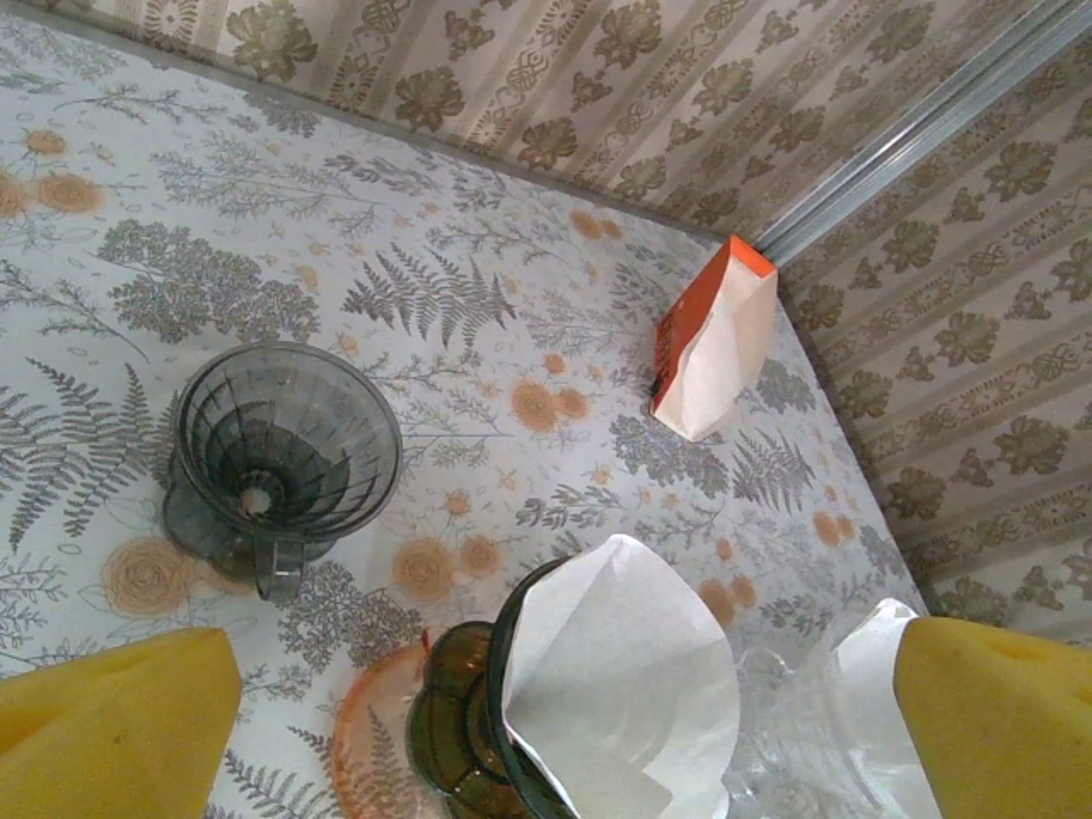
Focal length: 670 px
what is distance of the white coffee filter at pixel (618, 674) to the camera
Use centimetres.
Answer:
roughly 28.1 centimetres
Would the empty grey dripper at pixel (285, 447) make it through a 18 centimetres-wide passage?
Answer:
yes
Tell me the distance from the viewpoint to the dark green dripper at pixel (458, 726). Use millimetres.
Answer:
roughly 283 millimetres
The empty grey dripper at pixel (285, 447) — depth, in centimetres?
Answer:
roughly 36.8 centimetres
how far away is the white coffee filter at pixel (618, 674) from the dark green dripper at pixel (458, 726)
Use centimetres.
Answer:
roughly 7.2 centimetres
